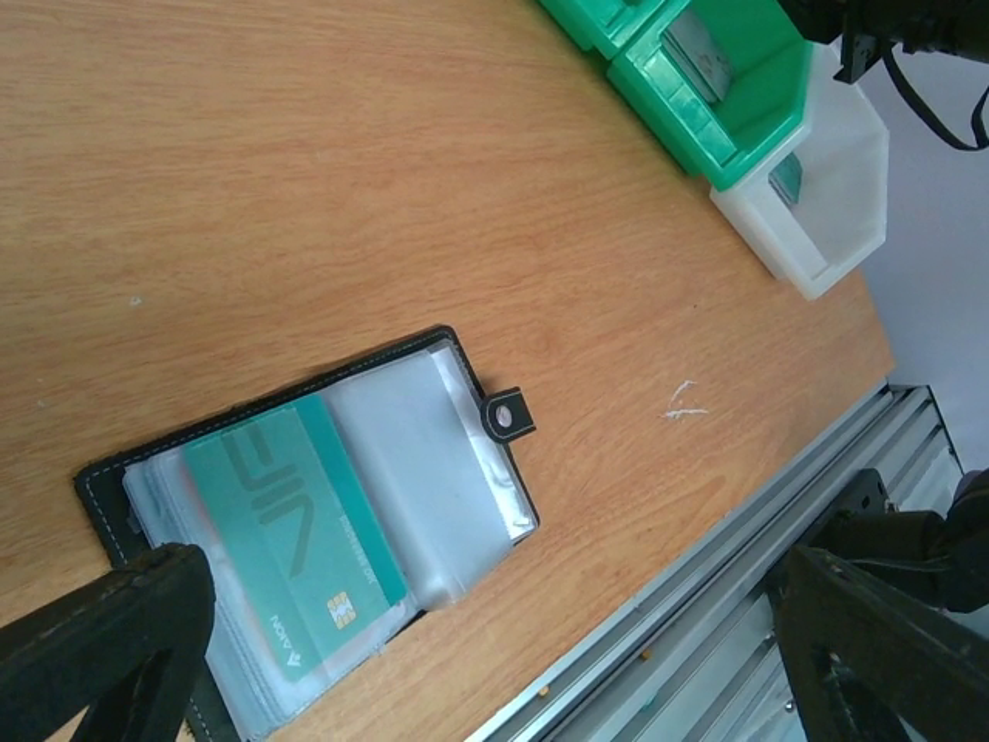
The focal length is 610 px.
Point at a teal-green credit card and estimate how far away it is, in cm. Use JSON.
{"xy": [289, 510], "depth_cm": 20.8}
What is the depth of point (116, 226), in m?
0.208
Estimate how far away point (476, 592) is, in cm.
25.9
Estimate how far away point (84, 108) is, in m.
0.211
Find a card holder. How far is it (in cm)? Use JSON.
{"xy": [427, 498], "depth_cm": 23.9}
